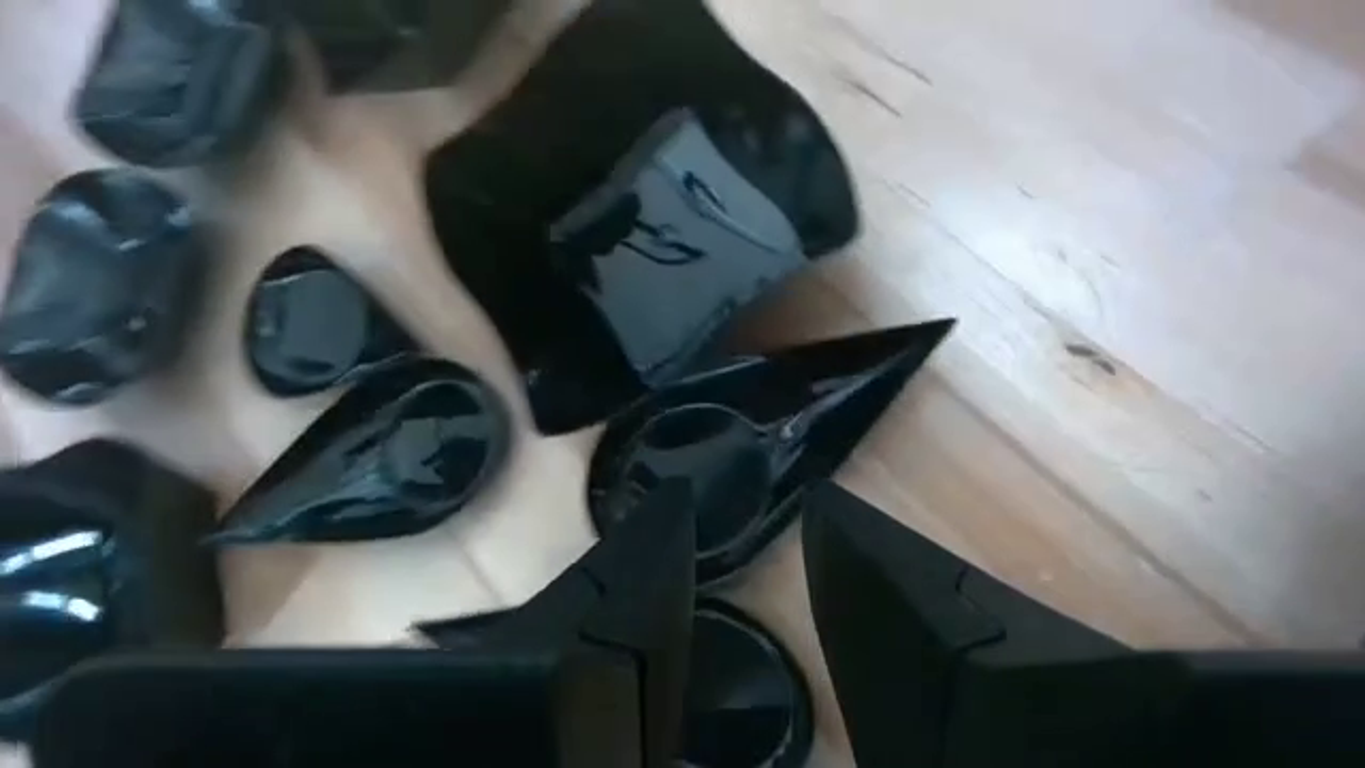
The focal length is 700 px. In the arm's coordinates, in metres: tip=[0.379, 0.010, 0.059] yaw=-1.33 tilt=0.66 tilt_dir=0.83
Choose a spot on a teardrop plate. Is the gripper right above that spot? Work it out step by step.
Teardrop plate: at (704, 461)
Where the gripper would land: (827, 503)
Error right in the picture ≈ -0.027 m
Error up in the picture ≈ 0.010 m
Picture right, in the arm's axes = (cos(yaw), sin(yaw)) = (cos(-1.33), sin(-1.33)) = (0.238, -0.971)
Picture up, in the arm's axes = (-sin(yaw), cos(yaw)) = (0.971, 0.238)
Move = error right × picture right + error up × picture up = -0.027 × (0.238, -0.971) + 0.010 × (0.971, 0.238) = (0.003, 0.029) m
New position = tip + move = (0.379, 0.010) + (0.003, 0.029) = (0.382, 0.039) m
Distance to move = √(0.003² + 0.029²) = 0.029 m
Lined up (within 0.02 m)? 0.029 ≥ 0.02, so no
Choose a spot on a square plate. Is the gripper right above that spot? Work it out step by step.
Square plate: at (664, 214)
Where the gripper would land: (827, 503)
Error right in the picture ≈ -0.039 m
Error up in the picture ≈ 0.076 m
Picture right, in the arm's axes = (cos(yaw), sin(yaw)) = (cos(-1.33), sin(-1.33)) = (0.238, -0.971)
Picture up, in the arm's axes = (-sin(yaw), cos(yaw)) = (0.971, 0.238)
Move = error right × picture right + error up × picture up = -0.039 × (0.238, -0.971) + 0.076 × (0.971, 0.238) = (0.065, 0.056) m
New position = tip + move = (0.379, 0.010) + (0.065, 0.056) = (0.444, 0.066) m
Distance to move = √(0.065² + 0.056²) = 0.086 m
Lined up (within 0.02 m)? 0.086 ≥ 0.02, so no
